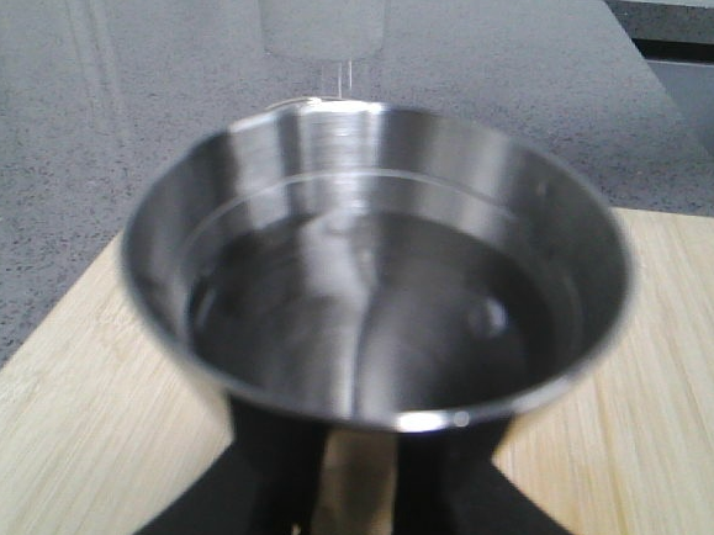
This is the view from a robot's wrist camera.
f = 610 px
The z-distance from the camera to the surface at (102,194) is 31.5 centimetres.
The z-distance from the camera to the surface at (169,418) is 18.5 centimetres.
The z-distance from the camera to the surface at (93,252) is 27.5 centimetres.
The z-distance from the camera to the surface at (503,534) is 6.5 centimetres.
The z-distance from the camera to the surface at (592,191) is 8.1 centimetres.
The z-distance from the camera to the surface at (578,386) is 20.0 centimetres.
